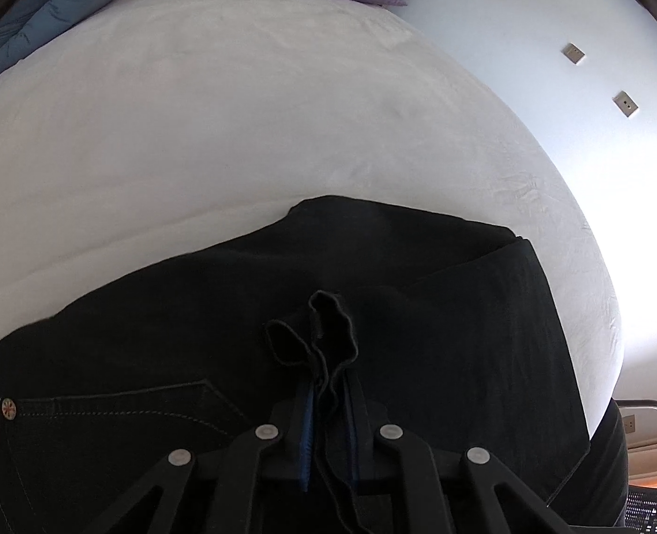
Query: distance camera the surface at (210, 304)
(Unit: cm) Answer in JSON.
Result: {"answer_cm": 11.6}
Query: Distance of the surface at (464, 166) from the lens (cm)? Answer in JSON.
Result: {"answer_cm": 25.5}
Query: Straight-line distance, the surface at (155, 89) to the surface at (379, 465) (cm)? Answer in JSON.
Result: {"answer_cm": 29.5}
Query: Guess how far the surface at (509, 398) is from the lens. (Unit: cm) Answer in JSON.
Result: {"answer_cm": 14.2}
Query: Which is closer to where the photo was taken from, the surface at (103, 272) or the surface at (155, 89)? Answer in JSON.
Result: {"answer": "surface at (103, 272)"}
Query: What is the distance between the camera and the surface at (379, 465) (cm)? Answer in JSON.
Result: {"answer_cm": 6.1}
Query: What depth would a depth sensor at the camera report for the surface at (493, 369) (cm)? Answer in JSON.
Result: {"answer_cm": 14.6}
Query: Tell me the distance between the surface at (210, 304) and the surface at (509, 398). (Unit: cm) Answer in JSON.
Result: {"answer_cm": 18.0}
